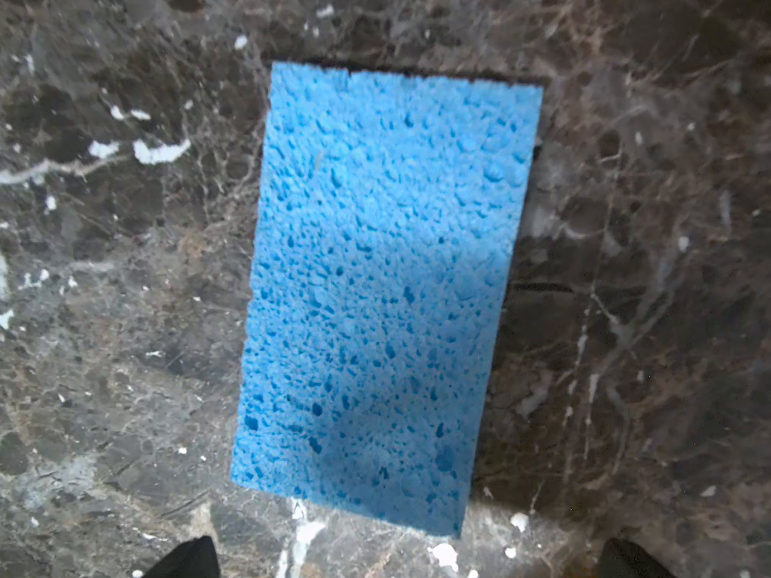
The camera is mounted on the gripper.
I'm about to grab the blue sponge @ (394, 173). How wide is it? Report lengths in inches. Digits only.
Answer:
2.9
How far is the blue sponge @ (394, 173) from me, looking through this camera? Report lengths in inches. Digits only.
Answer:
4.5
